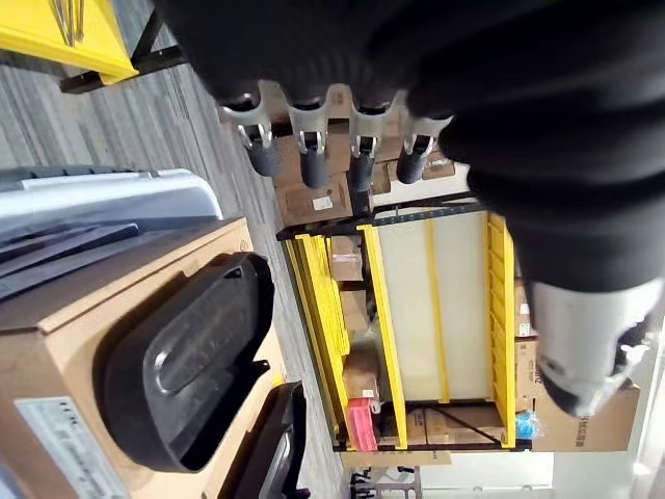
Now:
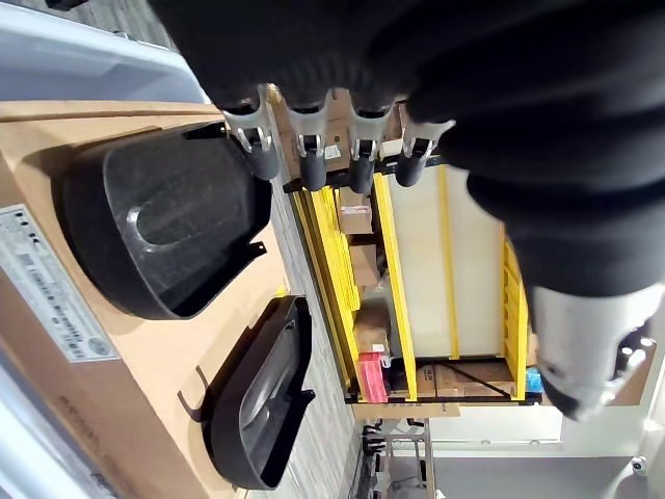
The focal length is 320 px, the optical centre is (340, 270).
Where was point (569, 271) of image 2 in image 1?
on the gripper
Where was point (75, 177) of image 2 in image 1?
[115, 365]
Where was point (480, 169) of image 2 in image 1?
on the gripper
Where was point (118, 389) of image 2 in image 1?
out of view
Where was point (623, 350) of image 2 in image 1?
on the gripper
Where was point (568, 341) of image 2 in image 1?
on the gripper
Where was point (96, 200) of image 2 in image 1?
[134, 389]
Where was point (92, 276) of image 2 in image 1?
[122, 445]
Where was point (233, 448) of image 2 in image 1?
out of view
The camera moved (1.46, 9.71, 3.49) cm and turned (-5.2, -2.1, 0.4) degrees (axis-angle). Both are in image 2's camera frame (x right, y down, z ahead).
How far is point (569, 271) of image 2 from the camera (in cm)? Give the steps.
Match in image 1: it moves with the camera, so can't triangulate
Depth ≈ 7.6 cm
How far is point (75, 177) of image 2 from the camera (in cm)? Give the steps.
Match in image 1: (115, 365)
Lens distortion: small
Corrected for the turn = (115, 365) rotated by (5.2, 2.1, -0.4) degrees = (137, 334)
Disparity in y = 334 − 177 = 157 px
Pixels from centre = 334 − 270 = 64 px
Depth = (focal length × move down − pixels from centre × move ahead) ÷ disparity = (320 × 9.71 − 64 × 3.49) ÷ 157 = (3107.2 − 223.36) ÷ 157 = 2883.84 ÷ 157 = 18.4 cm
